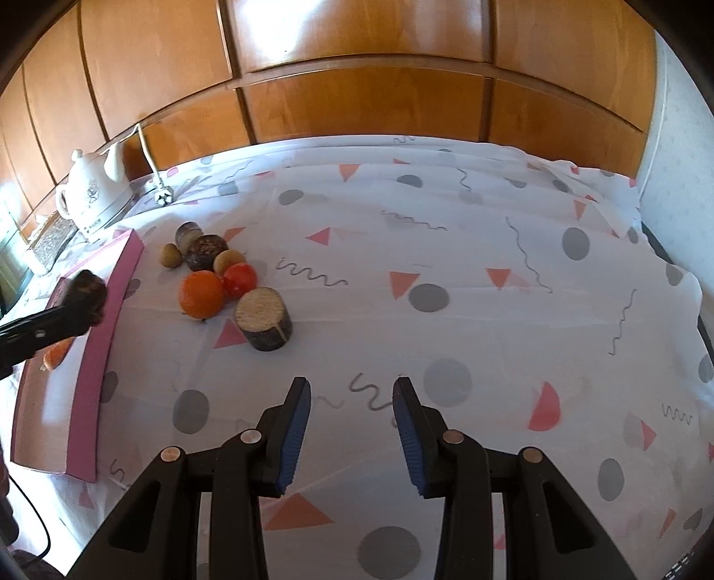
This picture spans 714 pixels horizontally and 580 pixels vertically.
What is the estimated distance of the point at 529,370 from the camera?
151 mm

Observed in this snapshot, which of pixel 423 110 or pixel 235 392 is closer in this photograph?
pixel 235 392

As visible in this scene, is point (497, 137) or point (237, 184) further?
point (497, 137)

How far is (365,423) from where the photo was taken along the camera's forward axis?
145mm

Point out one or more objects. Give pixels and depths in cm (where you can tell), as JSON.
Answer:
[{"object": "dark fruit", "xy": [89, 290]}, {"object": "red tomato", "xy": [240, 280], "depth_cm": 20.1}, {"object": "patterned cloth", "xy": [446, 290], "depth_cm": 20.0}]

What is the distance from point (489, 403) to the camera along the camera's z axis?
0.468 feet

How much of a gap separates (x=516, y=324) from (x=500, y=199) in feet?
0.554

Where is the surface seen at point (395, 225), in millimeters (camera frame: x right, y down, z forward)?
(44, -83, 256)

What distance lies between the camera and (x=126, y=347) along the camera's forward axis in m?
0.186

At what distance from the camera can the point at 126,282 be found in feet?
0.765

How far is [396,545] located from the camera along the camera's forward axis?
3.86 inches

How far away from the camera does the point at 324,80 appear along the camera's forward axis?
0.302 meters

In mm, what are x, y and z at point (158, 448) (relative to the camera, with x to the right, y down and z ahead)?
(-128, 92, 133)

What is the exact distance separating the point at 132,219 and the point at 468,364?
1.586 ft

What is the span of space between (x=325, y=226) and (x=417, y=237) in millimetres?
90

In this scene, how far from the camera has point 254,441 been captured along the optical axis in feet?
0.241

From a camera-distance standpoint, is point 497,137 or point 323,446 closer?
point 323,446

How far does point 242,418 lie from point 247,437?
0.087m
